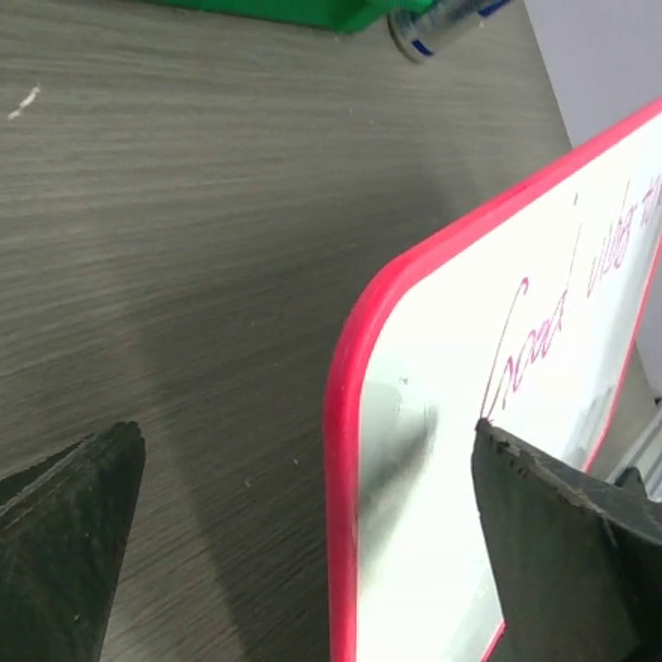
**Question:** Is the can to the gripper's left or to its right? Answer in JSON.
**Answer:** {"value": "right"}

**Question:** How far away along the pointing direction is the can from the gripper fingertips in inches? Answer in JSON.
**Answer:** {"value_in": 16.8}

